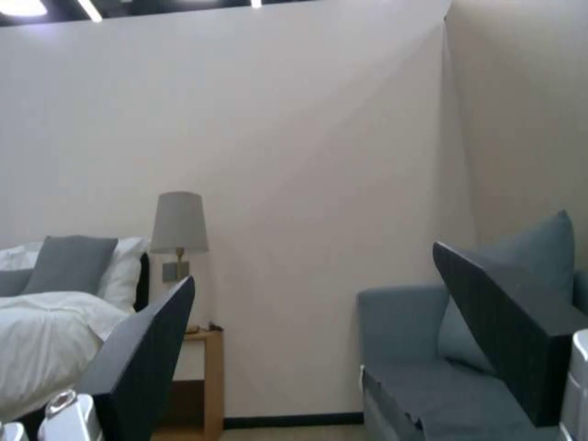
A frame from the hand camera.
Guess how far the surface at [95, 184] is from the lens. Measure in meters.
About 1.963 meters.

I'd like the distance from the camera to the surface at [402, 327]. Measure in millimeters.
About 1577 millimeters.

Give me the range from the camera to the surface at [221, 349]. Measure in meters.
About 1.706 meters.

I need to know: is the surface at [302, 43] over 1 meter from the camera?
Yes.

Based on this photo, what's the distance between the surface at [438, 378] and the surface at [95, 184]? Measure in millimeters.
About 2119 millimeters.

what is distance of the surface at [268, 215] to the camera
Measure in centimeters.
About 188.2 centimeters.

